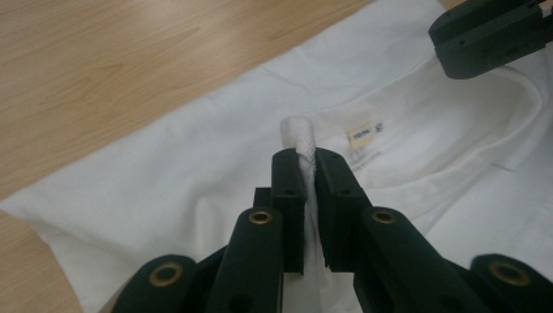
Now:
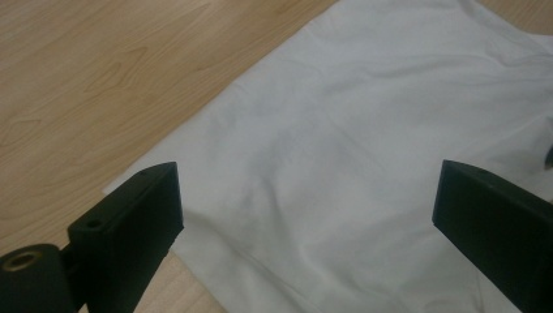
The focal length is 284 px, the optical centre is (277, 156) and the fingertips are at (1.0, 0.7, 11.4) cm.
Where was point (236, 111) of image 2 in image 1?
[200, 123]
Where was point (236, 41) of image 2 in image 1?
[221, 60]
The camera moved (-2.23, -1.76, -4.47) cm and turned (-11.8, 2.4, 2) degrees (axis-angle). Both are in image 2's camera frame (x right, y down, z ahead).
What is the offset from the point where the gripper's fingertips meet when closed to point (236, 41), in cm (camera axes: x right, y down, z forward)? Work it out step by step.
Same point in image 1: (221, 60)
Lens distortion: small
Corrected for the turn = (221, 60) rotated by (11.8, -2.4, -2) degrees = (197, -10)
Shift in y = -10 - 41 = -51 px
Pixels from centre = -10 - 156 = -166 px
Depth = (focal length · move down - pixels from centre · move ahead) / shift = (284 · (-1.76) - (-166) · (-4.47)) / (-51) = (-499.84 - 742.02) / (-51) = -1241.86 / (-51) = 24.4 cm
Right of the camera = (x - centre x) · depth / focal length = (236 - 277) · 24.4 / 284 = -3.5 cm
Down from the camera = (y - centre y) · depth / focal length = (41 - 156) · 24.4 / 284 = -9.9 cm
From the fingertips = (right, down, depth) - fingertips = (-3.5, -9.9, 24.4) - (1.0, 0.7, 11.4) = (-4.5, -10.6, 13.0) cm
If I closed now, would that point be between the fingertips? no
